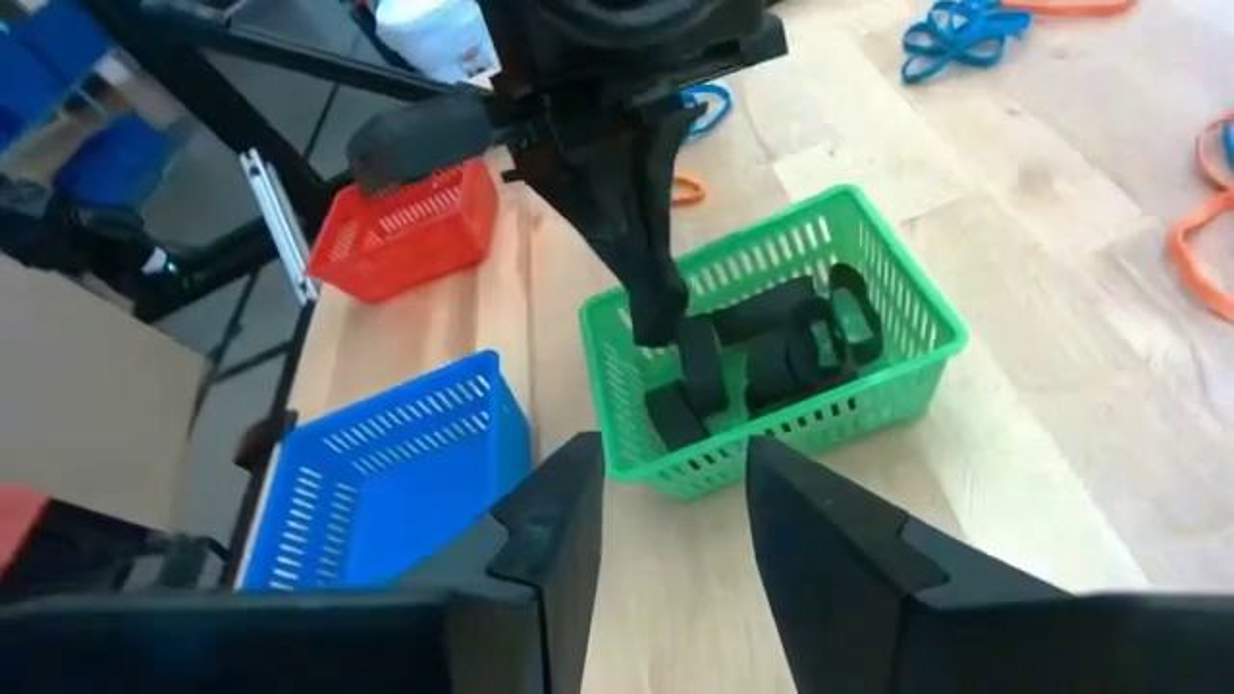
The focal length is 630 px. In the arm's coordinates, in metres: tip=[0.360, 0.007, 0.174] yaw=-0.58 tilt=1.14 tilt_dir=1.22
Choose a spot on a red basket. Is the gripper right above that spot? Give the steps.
Red basket: pixel (409, 234)
Going straight down, the gripper lands at: (860, 691)
Gap right in the picture ≈ -0.240 m
Gap up in the picture ≈ 0.319 m
Picture right, in the arm's axes = (cos(yaw), sin(yaw)) = (cos(-0.58), sin(-0.58)) = (0.836, -0.548)
Picture up, in the arm's axes = (-sin(yaw), cos(yaw)) = (0.548, 0.836)
Move = gap right · picture right + gap up · picture up = -0.240 · (0.836, -0.548) + 0.319 · (0.548, 0.836) = (-0.026, 0.398) m
New position = tip + move = (0.360, 0.007) + (-0.026, 0.398) = (0.334, 0.405) m
Length of the move = √((-0.026)² + 0.398²) = 0.399 m
Lined up (within 0.02 m)? 0.399 ≥ 0.02, so no
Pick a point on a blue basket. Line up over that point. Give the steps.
Blue basket: pixel (400, 465)
Going straight down, the gripper lands at: (860, 691)
Gap right in the picture ≈ -0.246 m
Gap up in the picture ≈ 0.150 m
Picture right, in the arm's axes = (cos(yaw), sin(yaw)) = (cos(-0.58), sin(-0.58)) = (0.836, -0.548)
Picture up, in the arm's axes = (-sin(yaw), cos(yaw)) = (0.548, 0.836)
Move = gap right · picture right + gap up · picture up = -0.246 · (0.836, -0.548) + 0.150 · (0.548, 0.836) = (-0.123, 0.260) m
New position = tip + move = (0.360, 0.007) + (-0.123, 0.260) = (0.237, 0.267) m
Length of the move = √((-0.123)² + 0.260²) = 0.288 m
Lined up before moving (within 0.02 m)? 0.288 ≥ 0.02, so no
